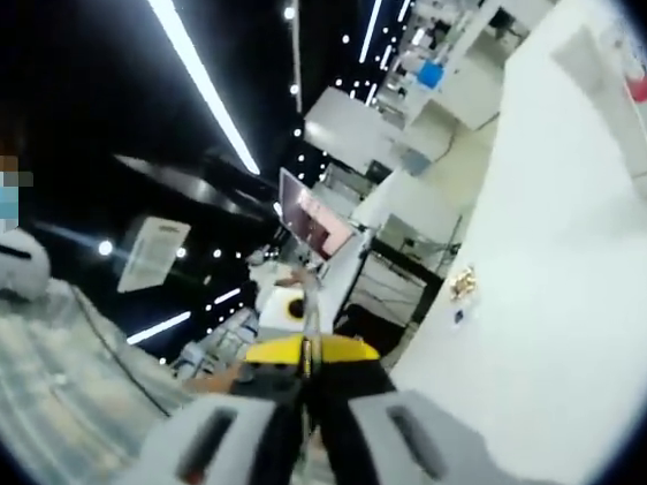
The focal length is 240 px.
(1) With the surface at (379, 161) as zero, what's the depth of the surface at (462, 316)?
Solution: -3.92m
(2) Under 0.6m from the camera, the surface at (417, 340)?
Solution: Yes
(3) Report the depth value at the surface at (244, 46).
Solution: 1.97m
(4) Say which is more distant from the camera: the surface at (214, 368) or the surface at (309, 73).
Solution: The surface at (214, 368)
